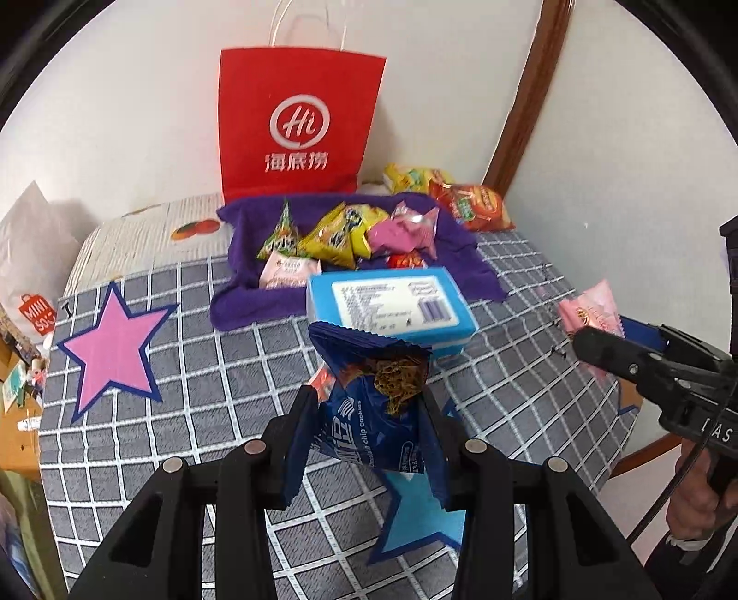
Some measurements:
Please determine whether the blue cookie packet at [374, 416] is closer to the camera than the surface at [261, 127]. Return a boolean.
True

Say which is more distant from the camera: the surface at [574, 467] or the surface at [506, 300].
surface at [506, 300]

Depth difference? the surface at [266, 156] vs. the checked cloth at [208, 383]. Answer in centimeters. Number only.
10.8

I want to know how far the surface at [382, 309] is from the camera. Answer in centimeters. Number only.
25.6

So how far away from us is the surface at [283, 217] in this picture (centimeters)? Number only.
31.9

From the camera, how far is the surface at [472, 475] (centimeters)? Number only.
6.8

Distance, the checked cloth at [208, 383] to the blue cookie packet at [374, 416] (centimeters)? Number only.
20.3

